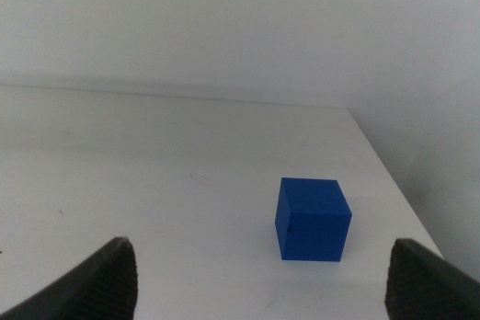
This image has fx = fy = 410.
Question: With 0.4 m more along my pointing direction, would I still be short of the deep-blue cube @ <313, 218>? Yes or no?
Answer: no

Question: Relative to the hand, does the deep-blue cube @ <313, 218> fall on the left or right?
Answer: My answer: right.

